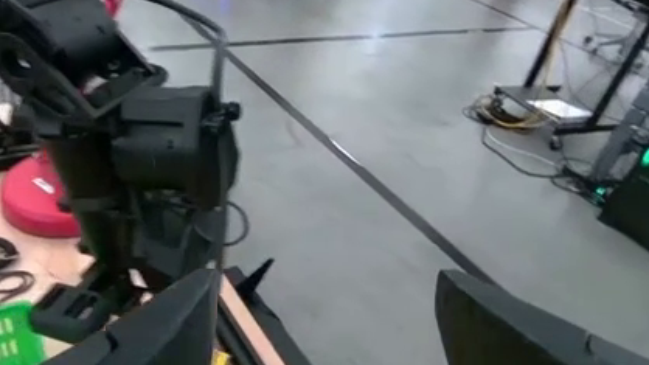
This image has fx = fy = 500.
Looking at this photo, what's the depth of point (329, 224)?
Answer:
2.109 metres.
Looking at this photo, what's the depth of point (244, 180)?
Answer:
2.221 metres.
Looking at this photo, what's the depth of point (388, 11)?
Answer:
4.904 metres.
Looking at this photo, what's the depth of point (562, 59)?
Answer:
4.153 metres.
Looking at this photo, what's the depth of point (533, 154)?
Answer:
3.104 metres.
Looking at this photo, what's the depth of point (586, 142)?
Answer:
3.342 metres.
